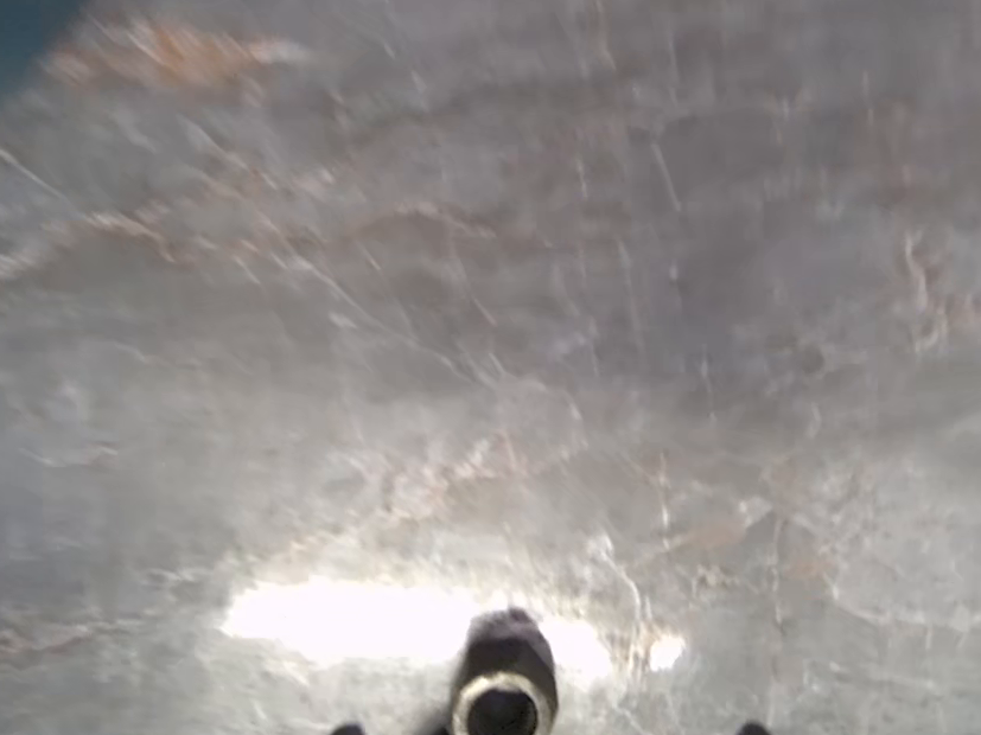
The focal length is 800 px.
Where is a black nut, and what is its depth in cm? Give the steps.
Position in the image: (508, 686)
Opposite edges: (458, 678), (558, 702)
Span in the image = √((558 - 458)² + (702 - 678)²) = 103 px
True span ≈ 2.1 cm
Depth = focal length · true span / span in the image = 800 · 2.1 / 103 = 16.3 cm
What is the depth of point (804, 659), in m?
0.17
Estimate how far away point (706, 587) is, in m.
0.17
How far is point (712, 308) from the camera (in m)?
0.16
